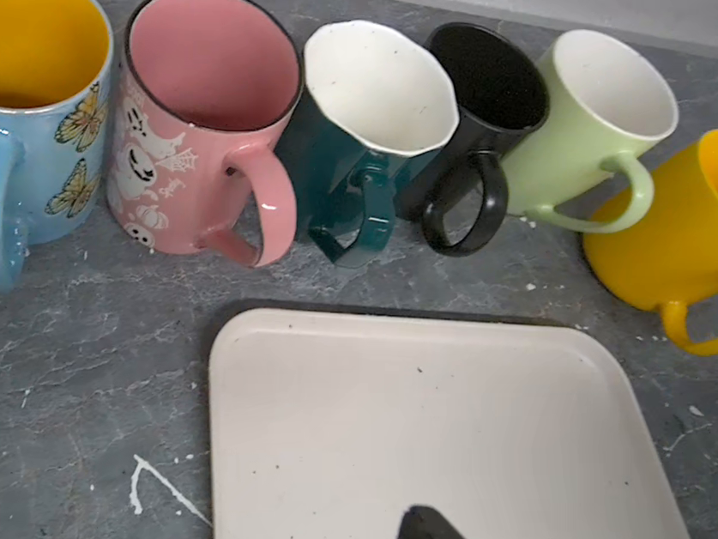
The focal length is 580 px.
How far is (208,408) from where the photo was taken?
0.298 meters

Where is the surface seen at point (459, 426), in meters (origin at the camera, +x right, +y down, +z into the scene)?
(0.051, 0.083, 0.370)

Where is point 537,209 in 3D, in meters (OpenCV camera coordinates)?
(0.116, -0.041, 0.453)

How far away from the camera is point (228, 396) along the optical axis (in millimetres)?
310

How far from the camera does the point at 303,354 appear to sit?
34.2cm

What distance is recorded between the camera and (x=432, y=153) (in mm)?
299

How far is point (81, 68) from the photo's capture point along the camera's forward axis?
0.863 ft

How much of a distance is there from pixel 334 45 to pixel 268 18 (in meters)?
0.044

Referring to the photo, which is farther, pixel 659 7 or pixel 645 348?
pixel 659 7

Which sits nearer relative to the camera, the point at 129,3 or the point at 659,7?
the point at 129,3

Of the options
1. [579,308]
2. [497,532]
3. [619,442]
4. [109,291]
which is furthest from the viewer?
[579,308]

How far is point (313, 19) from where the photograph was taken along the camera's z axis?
0.477m

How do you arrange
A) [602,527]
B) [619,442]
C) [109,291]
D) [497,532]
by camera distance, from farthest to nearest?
[619,442] > [602,527] > [497,532] > [109,291]

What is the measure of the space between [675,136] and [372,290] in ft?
1.192

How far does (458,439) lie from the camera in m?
0.366

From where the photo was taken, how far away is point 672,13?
69.2 cm

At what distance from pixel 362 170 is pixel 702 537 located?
295mm

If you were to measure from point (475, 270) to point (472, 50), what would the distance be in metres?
0.137

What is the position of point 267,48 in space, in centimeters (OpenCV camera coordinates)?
(-4.7, -10.5, 28.5)

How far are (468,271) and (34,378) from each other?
0.289m

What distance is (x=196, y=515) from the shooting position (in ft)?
0.925

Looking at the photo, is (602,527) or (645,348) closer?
(602,527)

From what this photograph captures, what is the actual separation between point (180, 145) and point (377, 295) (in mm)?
181
